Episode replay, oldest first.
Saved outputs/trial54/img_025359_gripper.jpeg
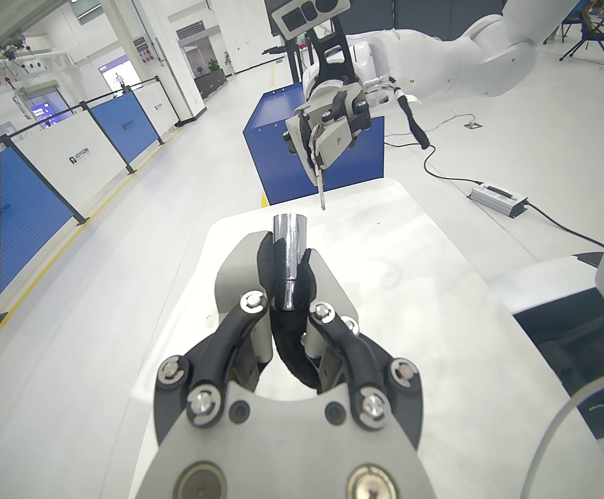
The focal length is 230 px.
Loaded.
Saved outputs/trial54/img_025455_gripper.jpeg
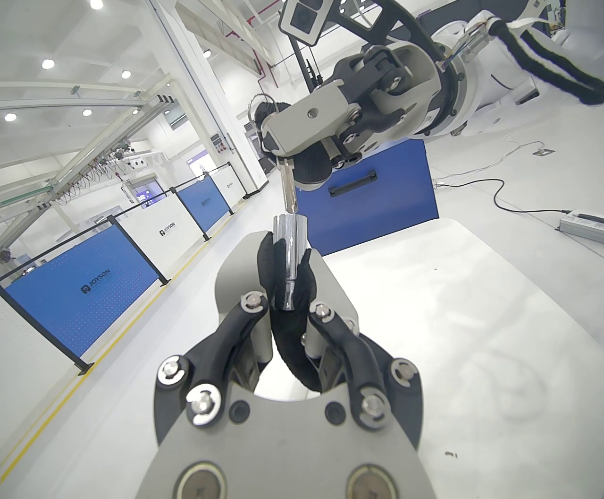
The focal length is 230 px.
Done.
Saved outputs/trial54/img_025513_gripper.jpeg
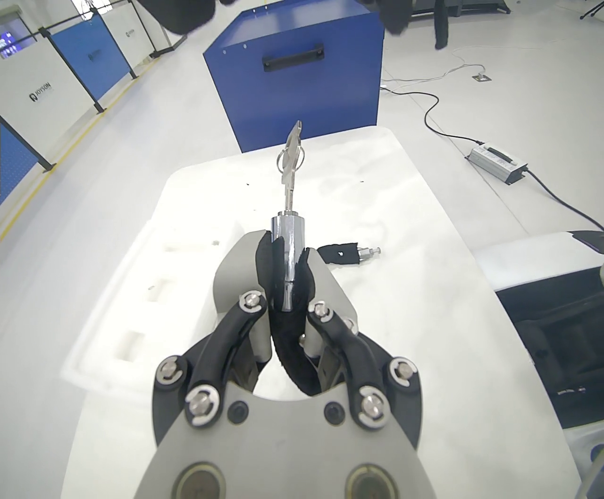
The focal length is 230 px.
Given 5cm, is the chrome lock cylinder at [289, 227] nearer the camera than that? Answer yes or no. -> no
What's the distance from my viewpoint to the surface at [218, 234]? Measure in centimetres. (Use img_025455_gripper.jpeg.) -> 461cm
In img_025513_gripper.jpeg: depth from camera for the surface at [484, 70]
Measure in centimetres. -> 184cm
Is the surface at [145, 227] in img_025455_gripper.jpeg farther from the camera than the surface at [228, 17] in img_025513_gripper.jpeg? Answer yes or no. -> no
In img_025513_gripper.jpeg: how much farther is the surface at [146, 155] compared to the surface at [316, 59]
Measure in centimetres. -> 160cm
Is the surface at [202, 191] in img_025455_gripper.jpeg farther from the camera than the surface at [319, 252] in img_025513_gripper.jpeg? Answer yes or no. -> yes
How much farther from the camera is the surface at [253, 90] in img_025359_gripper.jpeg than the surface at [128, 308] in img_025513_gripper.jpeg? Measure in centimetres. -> 509cm
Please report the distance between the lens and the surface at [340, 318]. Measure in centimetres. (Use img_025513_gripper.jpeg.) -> 9cm
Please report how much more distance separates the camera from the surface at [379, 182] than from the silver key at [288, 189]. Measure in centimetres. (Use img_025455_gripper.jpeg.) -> 50cm
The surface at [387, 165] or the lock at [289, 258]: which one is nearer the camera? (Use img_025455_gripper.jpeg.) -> the lock at [289, 258]
